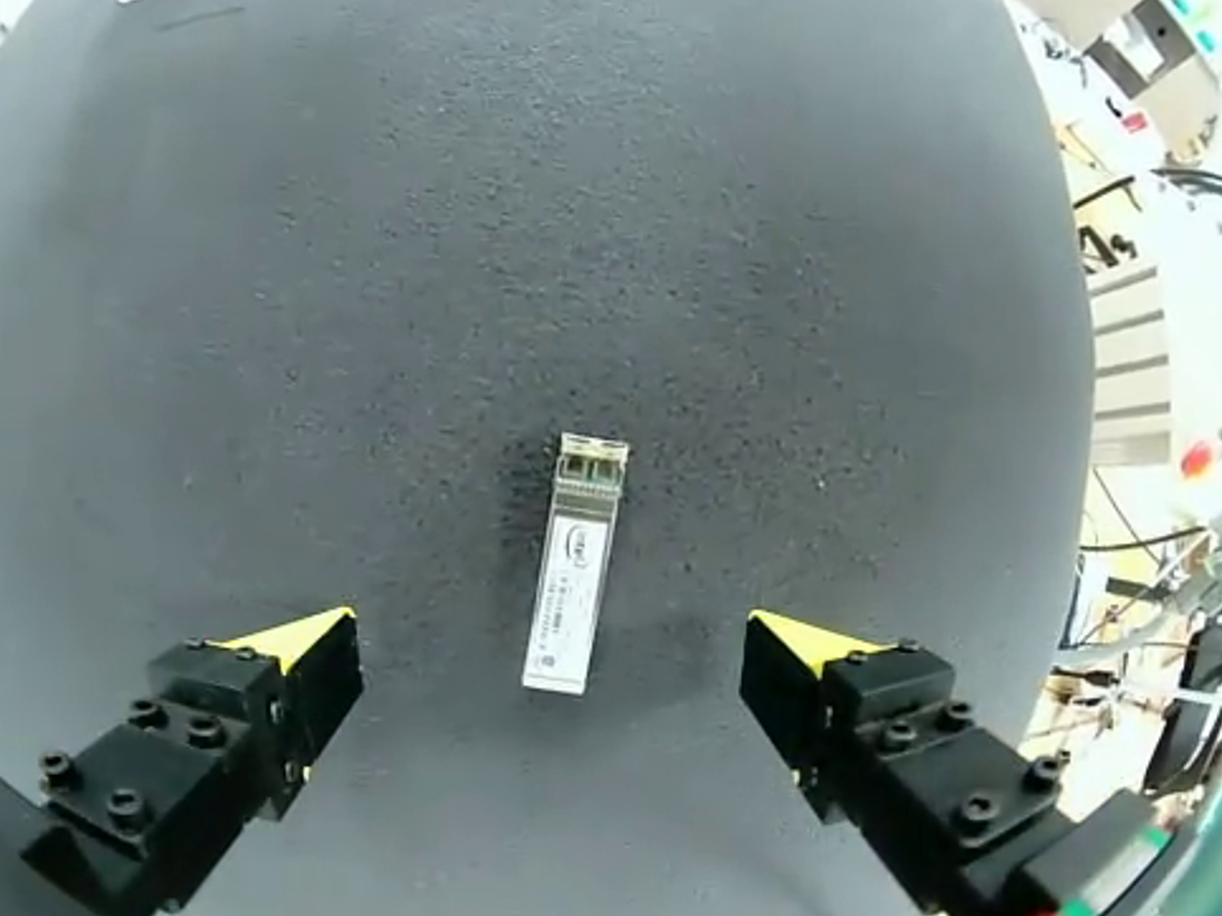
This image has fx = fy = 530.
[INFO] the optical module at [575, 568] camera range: 10.8 cm.
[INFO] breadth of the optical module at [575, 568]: 1.4 cm.
